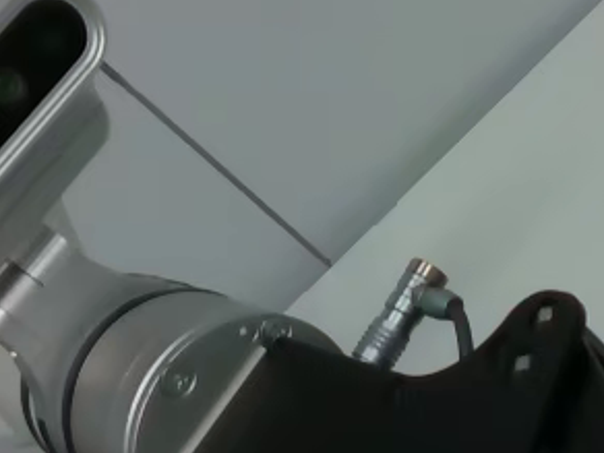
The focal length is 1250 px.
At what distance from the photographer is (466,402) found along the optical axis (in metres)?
0.174

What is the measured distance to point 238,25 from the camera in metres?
0.524

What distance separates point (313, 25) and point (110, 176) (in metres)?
0.107

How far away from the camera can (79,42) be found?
0.627 feet

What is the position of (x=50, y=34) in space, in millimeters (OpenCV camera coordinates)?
(-37, -28, 188)

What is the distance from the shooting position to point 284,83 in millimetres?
541

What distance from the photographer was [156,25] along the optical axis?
0.511m

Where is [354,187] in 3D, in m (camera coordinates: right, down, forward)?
(0.024, -0.018, 0.572)

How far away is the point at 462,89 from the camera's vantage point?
56.8cm

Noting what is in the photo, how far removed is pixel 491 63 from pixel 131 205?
0.570ft

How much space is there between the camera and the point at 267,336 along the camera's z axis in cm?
20.2

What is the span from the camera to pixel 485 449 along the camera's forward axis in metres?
0.166

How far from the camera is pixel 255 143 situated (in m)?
0.549

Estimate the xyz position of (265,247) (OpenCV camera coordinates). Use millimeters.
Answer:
(-16, 9, 570)
